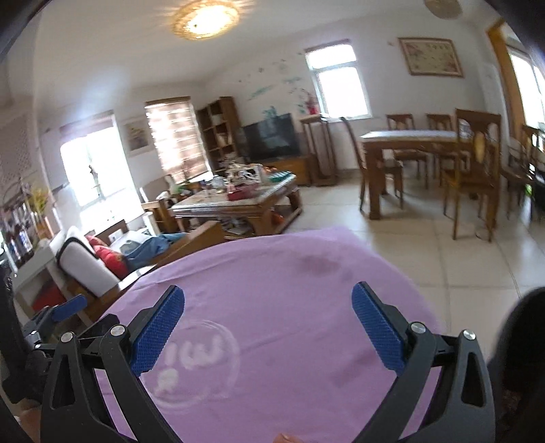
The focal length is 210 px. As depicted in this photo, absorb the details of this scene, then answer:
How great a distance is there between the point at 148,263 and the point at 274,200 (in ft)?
4.248

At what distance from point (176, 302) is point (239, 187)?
2053 millimetres

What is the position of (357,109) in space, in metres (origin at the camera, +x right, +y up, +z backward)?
(1.400, 1.870, -2.682)

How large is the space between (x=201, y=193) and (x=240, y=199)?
983mm

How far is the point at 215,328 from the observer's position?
0.835 feet

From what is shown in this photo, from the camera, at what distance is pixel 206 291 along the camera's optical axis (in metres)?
0.336

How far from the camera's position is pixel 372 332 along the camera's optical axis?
83 mm

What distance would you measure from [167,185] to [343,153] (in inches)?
121.89

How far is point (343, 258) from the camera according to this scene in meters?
0.319

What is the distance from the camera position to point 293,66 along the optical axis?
2769mm

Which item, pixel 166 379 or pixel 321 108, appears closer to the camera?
pixel 166 379

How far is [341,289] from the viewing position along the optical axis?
0.862 feet

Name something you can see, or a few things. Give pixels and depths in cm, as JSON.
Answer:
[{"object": "purple cloth", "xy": [290, 290], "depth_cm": 29.3}, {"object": "tiled floor", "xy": [408, 245], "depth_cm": 133.5}, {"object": "TV", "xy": [270, 136], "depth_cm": 342.5}, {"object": "cluttered wooden coffee table", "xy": [238, 204], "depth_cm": 180.6}, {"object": "white round logo", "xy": [197, 361], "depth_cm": 20.8}]

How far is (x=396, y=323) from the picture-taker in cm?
7.0

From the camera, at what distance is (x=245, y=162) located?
12.957 feet

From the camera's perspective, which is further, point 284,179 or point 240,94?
point 240,94

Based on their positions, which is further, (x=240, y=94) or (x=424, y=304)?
(x=240, y=94)

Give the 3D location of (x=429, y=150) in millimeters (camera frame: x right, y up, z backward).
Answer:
(1293, 624, -1220)
